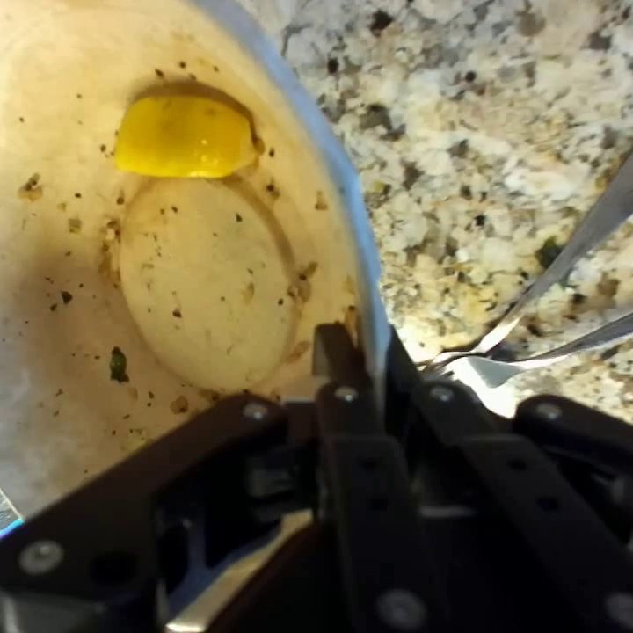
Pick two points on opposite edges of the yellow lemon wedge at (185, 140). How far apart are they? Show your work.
True size ≈ 2.4 cm
Opposite edges: (185, 95), (185, 177)
Size in the image = 177 − 95 = 82 px
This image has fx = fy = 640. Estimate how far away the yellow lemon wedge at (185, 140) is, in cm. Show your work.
Depth = focal length × true size / size in the image = 640 × 2.4 / 82 = 18.7 cm
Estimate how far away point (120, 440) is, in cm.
25.0
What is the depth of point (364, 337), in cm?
14.4
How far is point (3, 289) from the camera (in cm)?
24.8
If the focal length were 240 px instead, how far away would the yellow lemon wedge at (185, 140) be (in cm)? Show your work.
Depth = focal length × true size / size in the image = 240 × 2.4 / 82 = 7.0 cm
